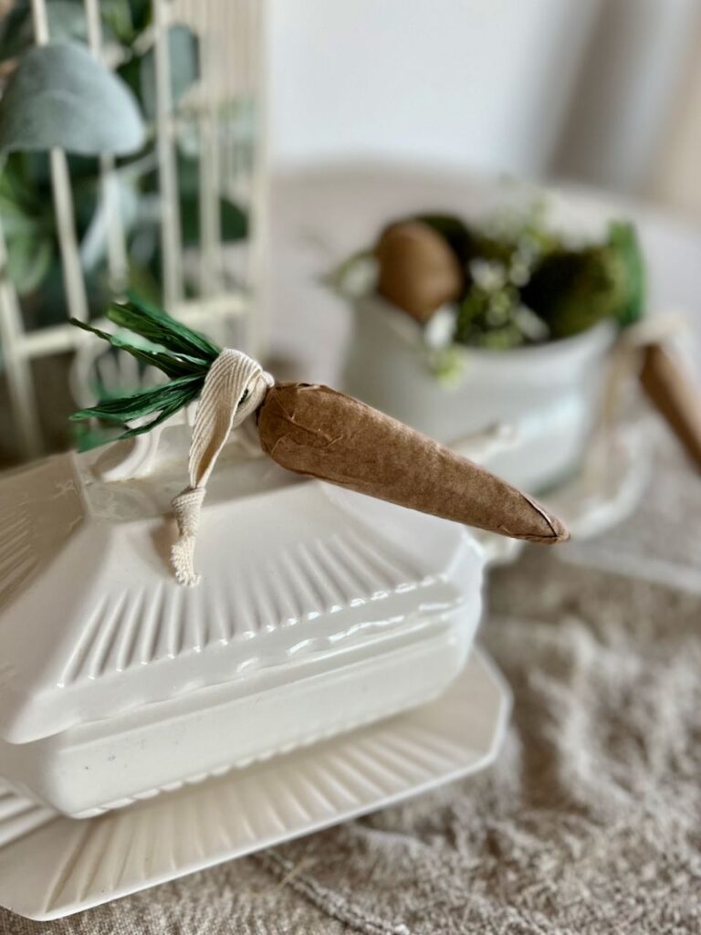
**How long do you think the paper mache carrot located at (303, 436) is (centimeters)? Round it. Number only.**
17

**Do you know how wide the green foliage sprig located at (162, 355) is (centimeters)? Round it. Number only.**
4

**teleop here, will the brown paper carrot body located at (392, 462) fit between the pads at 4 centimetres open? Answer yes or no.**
Yes.

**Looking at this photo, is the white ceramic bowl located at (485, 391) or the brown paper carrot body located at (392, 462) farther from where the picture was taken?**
white ceramic bowl

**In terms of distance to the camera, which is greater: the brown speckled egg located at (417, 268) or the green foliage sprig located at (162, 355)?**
brown speckled egg

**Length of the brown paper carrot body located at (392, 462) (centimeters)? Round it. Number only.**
11

